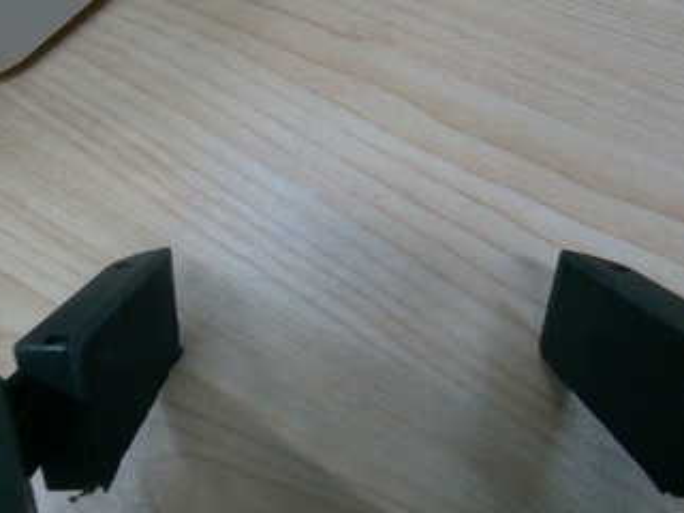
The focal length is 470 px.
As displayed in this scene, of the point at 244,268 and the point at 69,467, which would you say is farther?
the point at 244,268

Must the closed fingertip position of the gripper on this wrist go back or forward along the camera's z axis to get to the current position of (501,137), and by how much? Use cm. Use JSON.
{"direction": "forward", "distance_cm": 1.8}

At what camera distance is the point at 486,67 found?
14.4 centimetres

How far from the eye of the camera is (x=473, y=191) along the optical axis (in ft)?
0.401

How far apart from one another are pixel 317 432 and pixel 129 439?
1.46 inches

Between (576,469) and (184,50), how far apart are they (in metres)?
0.151

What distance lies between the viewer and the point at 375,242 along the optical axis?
0.114 meters

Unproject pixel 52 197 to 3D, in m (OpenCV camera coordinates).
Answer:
(-0.075, -0.015, 0.116)

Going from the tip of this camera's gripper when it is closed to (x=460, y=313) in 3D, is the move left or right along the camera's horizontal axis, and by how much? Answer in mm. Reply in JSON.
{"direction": "right", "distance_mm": 25}

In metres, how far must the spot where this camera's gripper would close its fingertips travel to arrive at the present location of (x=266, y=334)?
0.024

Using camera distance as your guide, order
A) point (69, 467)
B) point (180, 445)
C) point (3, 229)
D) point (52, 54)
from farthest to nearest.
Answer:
1. point (52, 54)
2. point (3, 229)
3. point (180, 445)
4. point (69, 467)

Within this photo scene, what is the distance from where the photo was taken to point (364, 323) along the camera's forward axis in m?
0.104

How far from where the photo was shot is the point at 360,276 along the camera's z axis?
0.360 feet

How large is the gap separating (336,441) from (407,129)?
0.084 metres

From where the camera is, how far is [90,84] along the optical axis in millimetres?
135

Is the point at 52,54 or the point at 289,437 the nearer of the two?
the point at 289,437

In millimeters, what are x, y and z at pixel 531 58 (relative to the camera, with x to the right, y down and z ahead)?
(58, -61, 147)

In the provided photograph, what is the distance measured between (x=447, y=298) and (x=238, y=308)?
0.157 ft

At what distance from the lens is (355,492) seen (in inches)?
3.48

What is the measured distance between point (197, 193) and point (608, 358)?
0.314 feet

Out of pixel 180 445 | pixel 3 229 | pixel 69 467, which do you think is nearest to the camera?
pixel 69 467

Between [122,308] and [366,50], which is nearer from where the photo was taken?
[122,308]

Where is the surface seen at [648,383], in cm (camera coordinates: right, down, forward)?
(4.3, 1.8, 6.8)

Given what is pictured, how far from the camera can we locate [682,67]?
147mm

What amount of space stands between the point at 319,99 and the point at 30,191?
0.082 meters

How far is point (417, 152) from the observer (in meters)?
0.128

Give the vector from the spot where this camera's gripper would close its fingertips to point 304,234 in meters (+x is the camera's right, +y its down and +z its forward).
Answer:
(-0.011, -0.012, 0.002)
